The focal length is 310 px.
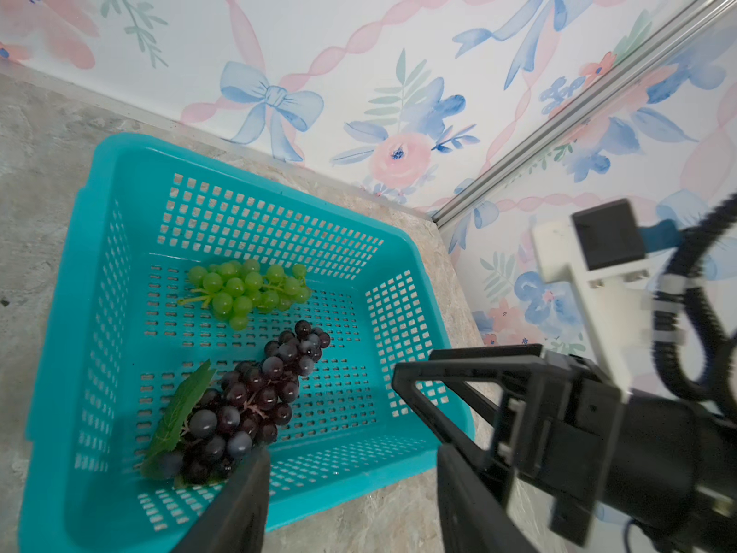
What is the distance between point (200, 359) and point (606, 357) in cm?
30.2

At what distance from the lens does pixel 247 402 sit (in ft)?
0.850

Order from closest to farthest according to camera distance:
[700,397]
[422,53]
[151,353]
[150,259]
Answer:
1. [700,397]
2. [151,353]
3. [150,259]
4. [422,53]

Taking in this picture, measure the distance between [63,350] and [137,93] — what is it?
34.9 cm

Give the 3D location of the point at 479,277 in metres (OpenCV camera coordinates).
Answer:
(0.260, 0.003, 0.742)

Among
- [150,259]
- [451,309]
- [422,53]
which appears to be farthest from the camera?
[451,309]

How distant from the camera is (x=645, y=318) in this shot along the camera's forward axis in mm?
152

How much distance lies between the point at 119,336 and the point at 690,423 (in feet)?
1.119

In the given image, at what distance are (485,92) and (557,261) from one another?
478 millimetres

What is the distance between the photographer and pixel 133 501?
19.1 cm

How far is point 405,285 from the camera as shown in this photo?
0.422 metres

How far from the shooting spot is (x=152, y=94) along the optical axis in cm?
37.3

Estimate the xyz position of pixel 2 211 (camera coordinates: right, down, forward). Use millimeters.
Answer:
(-296, -49, 237)

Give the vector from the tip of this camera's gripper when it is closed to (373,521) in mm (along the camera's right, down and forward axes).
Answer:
(9, 196, 235)

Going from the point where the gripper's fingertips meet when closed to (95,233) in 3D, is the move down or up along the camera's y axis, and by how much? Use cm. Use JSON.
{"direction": "up", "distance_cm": 7.7}

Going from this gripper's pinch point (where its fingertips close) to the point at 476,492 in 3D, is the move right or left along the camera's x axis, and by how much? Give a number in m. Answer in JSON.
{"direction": "right", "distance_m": 0.030}

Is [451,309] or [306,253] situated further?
[451,309]

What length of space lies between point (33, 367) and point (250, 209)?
19.8 centimetres

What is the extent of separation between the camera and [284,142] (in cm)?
49.0

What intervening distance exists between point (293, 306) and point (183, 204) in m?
0.162

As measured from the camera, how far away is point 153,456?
0.684 feet

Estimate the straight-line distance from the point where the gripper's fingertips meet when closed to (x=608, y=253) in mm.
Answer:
145

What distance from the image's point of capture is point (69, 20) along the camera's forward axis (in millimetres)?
297

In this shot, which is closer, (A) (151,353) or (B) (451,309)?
(A) (151,353)

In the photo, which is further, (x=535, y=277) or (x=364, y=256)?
(x=535, y=277)

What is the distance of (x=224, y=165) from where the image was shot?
27.2cm

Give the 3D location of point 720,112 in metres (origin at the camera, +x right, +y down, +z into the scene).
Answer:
(0.526, -0.230, 0.492)
